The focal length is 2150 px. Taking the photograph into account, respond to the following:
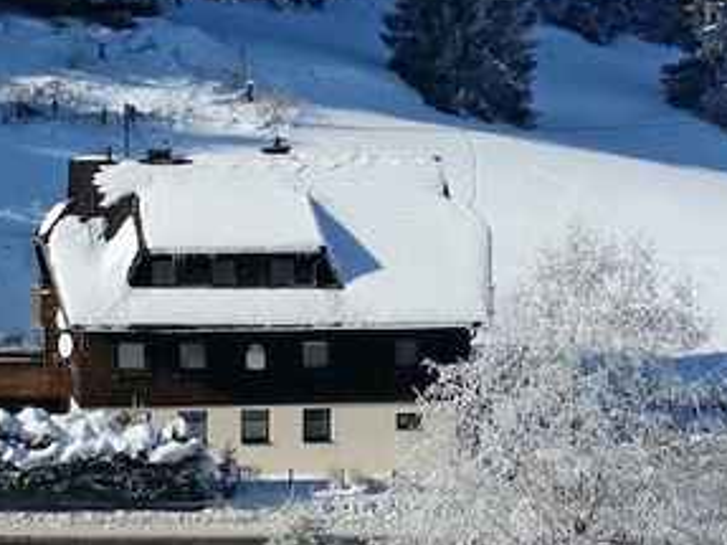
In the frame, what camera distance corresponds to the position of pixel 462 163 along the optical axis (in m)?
67.0

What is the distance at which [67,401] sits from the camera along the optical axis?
4249 cm

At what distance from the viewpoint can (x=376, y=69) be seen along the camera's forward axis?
3029 inches

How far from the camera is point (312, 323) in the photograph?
40.5 m

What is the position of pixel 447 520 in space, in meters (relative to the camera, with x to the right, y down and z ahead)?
(0.92, 2.76, 24.19)

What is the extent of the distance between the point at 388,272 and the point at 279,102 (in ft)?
88.1

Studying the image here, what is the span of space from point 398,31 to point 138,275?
37049mm

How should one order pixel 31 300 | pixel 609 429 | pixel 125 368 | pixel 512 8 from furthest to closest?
pixel 512 8, pixel 31 300, pixel 125 368, pixel 609 429

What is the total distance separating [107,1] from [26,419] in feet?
123

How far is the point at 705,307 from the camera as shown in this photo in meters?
55.9

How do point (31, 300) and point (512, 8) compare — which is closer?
point (31, 300)

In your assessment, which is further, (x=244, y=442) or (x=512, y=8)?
(x=512, y=8)

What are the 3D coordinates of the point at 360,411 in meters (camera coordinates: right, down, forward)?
(-0.05, 2.65, 41.12)

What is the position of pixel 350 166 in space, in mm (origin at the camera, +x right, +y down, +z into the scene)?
(-277, -2296, 46704)

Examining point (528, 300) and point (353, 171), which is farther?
point (353, 171)

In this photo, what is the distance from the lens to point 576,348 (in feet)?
78.3

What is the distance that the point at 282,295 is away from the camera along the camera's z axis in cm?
4119

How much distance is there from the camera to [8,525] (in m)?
35.5

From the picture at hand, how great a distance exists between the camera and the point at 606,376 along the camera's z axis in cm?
2379

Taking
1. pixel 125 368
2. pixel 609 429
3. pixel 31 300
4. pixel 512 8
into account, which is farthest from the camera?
pixel 512 8

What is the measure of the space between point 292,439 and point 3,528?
7361mm

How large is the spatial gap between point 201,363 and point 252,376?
0.99 metres

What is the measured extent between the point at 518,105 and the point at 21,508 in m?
41.7
